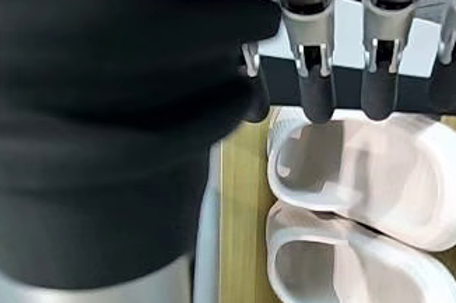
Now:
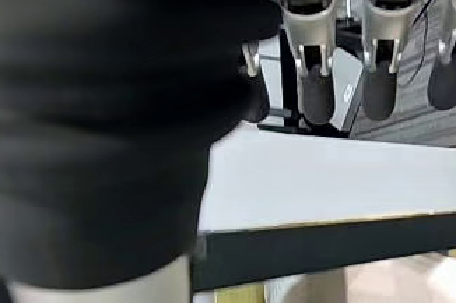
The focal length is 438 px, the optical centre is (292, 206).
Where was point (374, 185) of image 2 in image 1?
hidden
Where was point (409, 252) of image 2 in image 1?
[404, 109]
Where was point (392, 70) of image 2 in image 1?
on the gripper
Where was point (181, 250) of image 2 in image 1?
on the gripper
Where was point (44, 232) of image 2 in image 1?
on the gripper
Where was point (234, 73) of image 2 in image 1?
on the gripper
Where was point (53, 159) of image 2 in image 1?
on the gripper
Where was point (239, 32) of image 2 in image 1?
on the gripper
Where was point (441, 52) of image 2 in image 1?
on the gripper
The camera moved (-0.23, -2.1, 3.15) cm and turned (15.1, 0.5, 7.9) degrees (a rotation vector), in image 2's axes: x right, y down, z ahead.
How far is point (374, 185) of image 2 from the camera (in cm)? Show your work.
In image 1: hidden, so can't triangulate
Estimated depth ≈ 67.5 cm
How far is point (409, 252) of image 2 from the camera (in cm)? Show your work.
In image 1: (404, 109)
Lens distortion: small
With the camera's turn undone = (404, 109) rotated by (-15.1, -0.5, -7.9) degrees = (391, 212)
Disparity in y = 212 − 252 = -40 px
Pixels from centre = 212 − 206 = 6 px
Depth = (focal length × move down − pixels from centre × move ahead) ÷ disparity = (438 × (-2.1) − 6 × 3.15) ÷ (-40) = (-919.8 − 18.9) ÷ (-40) = -938.7 ÷ (-40) = 23.5 cm
